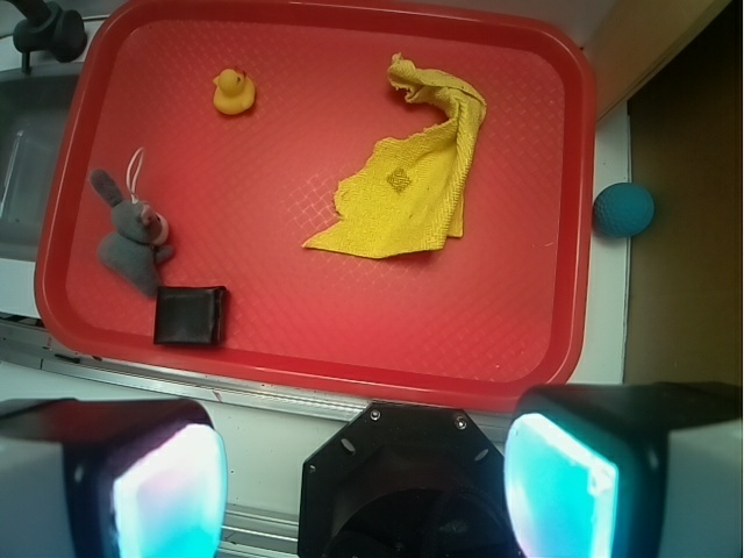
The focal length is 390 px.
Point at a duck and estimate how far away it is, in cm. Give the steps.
Position in the image: (236, 90)
Edge pixels: (234, 69), (234, 114)
Apparent span = 114 - 69 = 45 px
Physical span ~ 3.4 cm
Depth = focal length * physical span / apparent span = 390 * 3.4 / 45 = 29.5 cm
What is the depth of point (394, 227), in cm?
29.1
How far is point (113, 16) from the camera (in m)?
0.31
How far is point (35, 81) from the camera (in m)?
0.33
